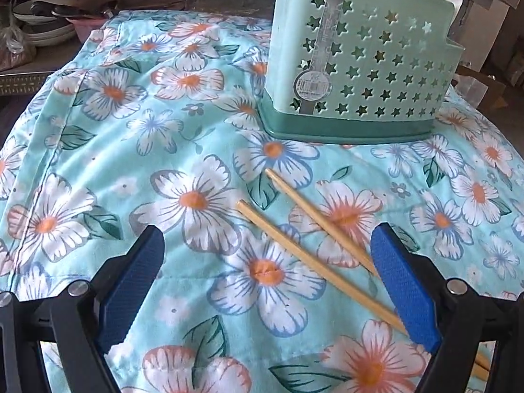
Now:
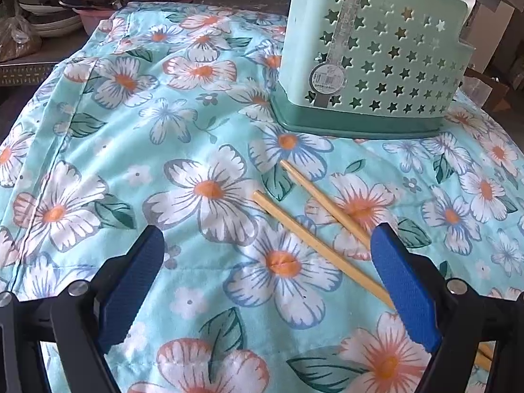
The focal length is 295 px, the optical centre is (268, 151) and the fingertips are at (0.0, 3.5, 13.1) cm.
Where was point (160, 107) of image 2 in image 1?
[147, 118]
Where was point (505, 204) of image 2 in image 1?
[498, 206]
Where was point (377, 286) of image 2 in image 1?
[361, 294]
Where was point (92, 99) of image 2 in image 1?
[82, 112]
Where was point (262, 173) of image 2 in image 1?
[246, 182]
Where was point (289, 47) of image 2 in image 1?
[274, 54]
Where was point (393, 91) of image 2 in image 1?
[379, 95]
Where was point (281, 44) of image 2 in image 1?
[268, 50]
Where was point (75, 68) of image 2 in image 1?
[65, 81]
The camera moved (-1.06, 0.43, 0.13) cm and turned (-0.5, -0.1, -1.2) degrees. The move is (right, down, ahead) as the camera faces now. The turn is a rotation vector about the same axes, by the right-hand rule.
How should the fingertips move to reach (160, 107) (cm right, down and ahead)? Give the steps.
Same point in image 1: (147, 118)
Lens distortion: too large to triangulate
Depth by eye ≈ 21.0 cm
Right of the camera ≈ -8.1 cm
Down from the camera ≈ -3.3 cm
Offset = (right, down, depth) − fingertips = (-8.1, -3.3, 21.0) − (0.0, 3.5, 13.1) = (-8.1, -6.8, 7.9) cm
Would the fingertips close on that exact spot? no
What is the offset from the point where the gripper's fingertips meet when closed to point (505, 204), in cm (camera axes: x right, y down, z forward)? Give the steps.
Same point in image 1: (498, 206)
Lens distortion: too large to triangulate
Depth by eye ≈ 22.0 cm
Right of the camera ≈ 23.6 cm
Down from the camera ≈ 5.3 cm
Offset = (right, down, depth) − fingertips = (23.6, 5.3, 22.0) − (0.0, 3.5, 13.1) = (23.6, 1.8, 8.9) cm
Would the fingertips close on that exact spot? no
